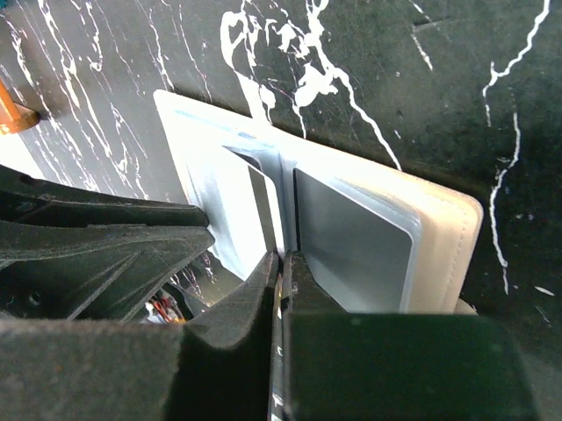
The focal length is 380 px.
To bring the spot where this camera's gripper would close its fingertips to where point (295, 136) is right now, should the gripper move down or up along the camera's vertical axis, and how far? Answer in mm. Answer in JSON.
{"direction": "up", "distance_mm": 46}

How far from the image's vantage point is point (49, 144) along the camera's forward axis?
0.456 meters

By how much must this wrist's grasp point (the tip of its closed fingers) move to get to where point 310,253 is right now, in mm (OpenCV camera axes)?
(12, -1, 13)

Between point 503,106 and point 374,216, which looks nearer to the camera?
point 503,106

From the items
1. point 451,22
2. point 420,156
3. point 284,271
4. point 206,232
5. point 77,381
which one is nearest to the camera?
point 77,381

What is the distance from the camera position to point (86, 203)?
7.04 inches

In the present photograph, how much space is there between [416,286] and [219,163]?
100 millimetres

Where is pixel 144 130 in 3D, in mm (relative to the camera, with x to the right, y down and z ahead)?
(-83, -49, 236)

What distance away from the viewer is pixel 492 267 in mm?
107

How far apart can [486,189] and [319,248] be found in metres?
0.074

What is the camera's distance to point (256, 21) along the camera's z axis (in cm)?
12.5

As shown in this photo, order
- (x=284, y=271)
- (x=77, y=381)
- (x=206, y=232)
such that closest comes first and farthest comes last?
(x=77, y=381) < (x=284, y=271) < (x=206, y=232)

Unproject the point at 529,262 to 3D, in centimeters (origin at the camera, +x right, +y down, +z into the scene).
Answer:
(6.7, 1.4, 9.8)

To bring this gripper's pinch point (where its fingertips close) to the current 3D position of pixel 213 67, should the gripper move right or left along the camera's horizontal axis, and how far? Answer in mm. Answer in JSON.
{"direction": "left", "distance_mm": 27}

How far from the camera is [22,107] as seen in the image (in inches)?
17.39

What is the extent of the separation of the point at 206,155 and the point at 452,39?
122 millimetres

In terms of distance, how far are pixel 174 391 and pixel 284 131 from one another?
121 millimetres

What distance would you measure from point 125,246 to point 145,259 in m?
0.015

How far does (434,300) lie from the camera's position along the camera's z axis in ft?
0.398

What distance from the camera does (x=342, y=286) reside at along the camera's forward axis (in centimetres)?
15.6

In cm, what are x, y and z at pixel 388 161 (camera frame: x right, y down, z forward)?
(3.3, -1.5, 11.5)

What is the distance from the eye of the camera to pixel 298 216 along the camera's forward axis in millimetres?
158

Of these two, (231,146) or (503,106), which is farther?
(231,146)

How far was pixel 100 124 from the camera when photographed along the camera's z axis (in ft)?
0.945

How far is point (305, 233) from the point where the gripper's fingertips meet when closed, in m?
0.017

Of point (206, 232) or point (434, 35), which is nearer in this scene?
point (434, 35)

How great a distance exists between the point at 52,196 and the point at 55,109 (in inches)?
8.84
